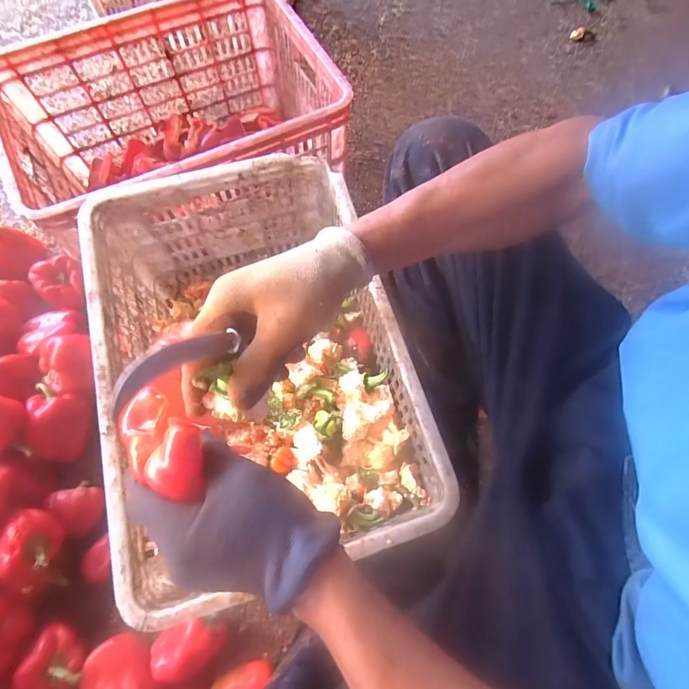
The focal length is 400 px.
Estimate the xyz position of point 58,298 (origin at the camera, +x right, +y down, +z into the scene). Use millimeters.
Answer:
(-505, -82, 698)

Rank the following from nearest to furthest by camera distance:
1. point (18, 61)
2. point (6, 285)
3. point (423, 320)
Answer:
point (423, 320), point (18, 61), point (6, 285)

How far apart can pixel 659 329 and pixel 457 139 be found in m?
0.814

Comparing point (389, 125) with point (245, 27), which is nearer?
point (245, 27)

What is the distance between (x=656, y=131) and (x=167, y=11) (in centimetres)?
73.9

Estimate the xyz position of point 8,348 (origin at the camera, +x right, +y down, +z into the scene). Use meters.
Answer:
(-0.556, 0.006, 0.654)

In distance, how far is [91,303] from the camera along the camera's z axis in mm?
471

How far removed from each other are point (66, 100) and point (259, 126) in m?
0.343

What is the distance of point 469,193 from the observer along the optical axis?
1.028 feet

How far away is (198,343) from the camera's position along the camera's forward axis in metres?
0.246

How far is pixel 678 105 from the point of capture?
264mm

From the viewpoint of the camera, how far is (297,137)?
60.6 centimetres

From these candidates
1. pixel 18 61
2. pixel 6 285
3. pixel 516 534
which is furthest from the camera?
pixel 6 285

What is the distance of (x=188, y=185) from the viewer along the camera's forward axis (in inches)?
21.59

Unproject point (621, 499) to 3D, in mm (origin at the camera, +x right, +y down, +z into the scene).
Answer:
(253, 141, 361)

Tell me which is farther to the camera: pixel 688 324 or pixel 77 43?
pixel 77 43

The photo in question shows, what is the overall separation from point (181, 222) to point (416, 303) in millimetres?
392

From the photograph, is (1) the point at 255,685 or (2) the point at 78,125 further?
(2) the point at 78,125

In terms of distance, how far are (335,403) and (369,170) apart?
59.9 centimetres

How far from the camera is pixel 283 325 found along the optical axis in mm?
267

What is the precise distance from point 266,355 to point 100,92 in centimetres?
72.1

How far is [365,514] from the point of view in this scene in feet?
1.548

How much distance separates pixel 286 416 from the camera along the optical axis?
1.759 feet
